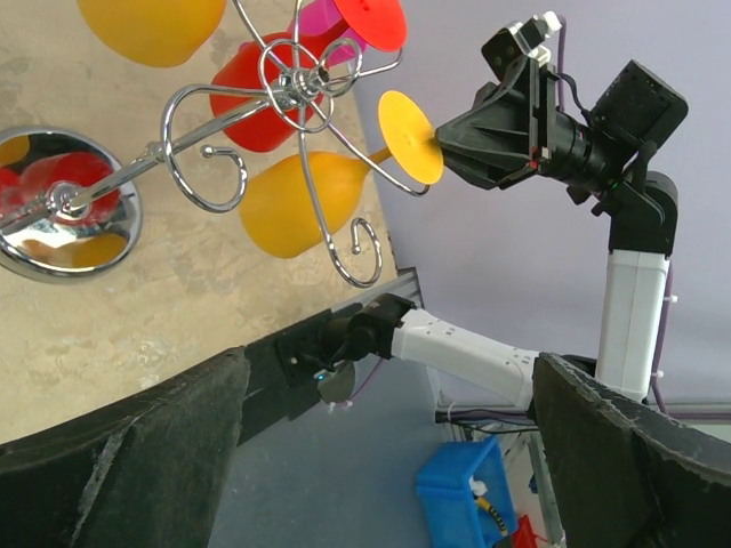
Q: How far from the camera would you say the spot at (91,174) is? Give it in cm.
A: 50.5cm
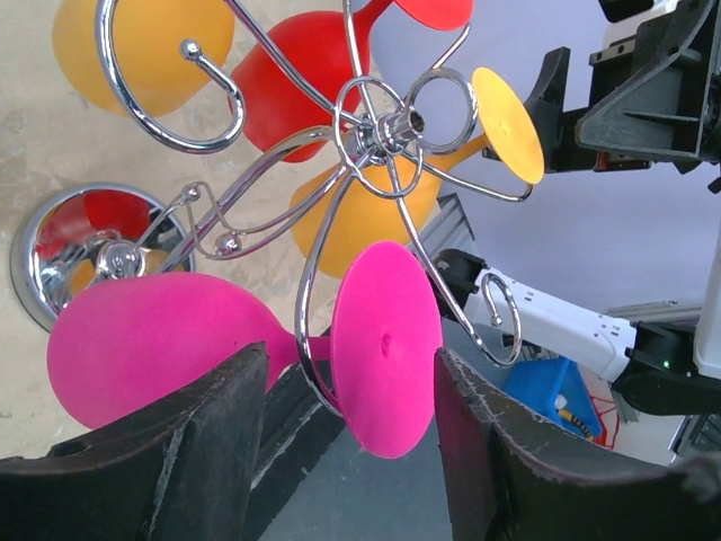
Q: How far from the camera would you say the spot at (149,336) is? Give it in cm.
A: 19.9cm
